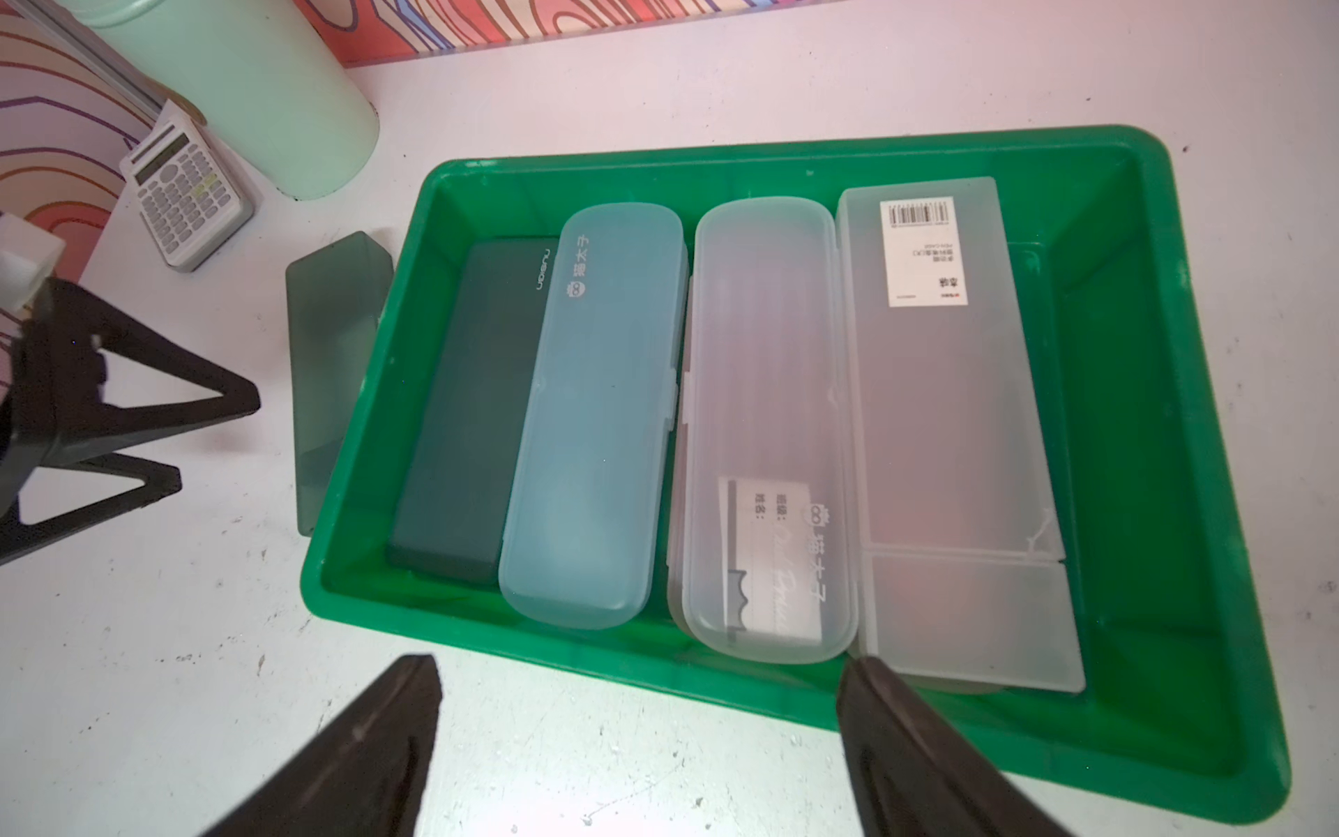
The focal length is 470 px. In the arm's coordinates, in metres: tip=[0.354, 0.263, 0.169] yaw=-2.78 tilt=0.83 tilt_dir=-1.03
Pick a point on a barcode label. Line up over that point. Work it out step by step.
Barcode label: at (923, 245)
Going straight down, the gripper lands at: (706, 643)
Gap right in the image ≈ 0.113 m
Gap up in the image ≈ 0.170 m
Image right, in the arm's axes = (cos(yaw), sin(yaw)) = (cos(-2.78), sin(-2.78)) = (-0.935, -0.354)
Image up, in the arm's axes = (-sin(yaw), cos(yaw)) = (0.354, -0.935)
Move = gap right · image right + gap up · image up = 0.113 · (-0.935, -0.354) + 0.170 · (0.354, -0.935) = (-0.045, -0.199) m
Target = tip + move = (0.354, 0.263) + (-0.045, -0.199) = (0.309, 0.064) m
Distance to move = √((-0.045)² + (-0.199)²) = 0.204 m
Lined up before moving (within 0.02 m)? 0.204 ≥ 0.02, so no
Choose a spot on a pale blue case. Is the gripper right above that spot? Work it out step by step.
Pale blue case: at (579, 536)
Going straight down, the gripper lands at: (706, 643)
Gap right in the image ≈ -0.062 m
Gap up in the image ≈ 0.044 m
Image right, in the arm's axes = (cos(yaw), sin(yaw)) = (cos(-2.78), sin(-2.78)) = (-0.935, -0.354)
Image up, in the arm's axes = (-sin(yaw), cos(yaw)) = (0.354, -0.935)
Move = gap right · image right + gap up · image up = -0.062 · (-0.935, -0.354) + 0.044 · (0.354, -0.935) = (0.074, -0.019) m
Target = tip + move = (0.354, 0.263) + (0.074, -0.019) = (0.428, 0.244) m
Distance to move = √(0.074² + (-0.019)²) = 0.076 m
Lined up (within 0.02 m)? 0.076 ≥ 0.02, so no
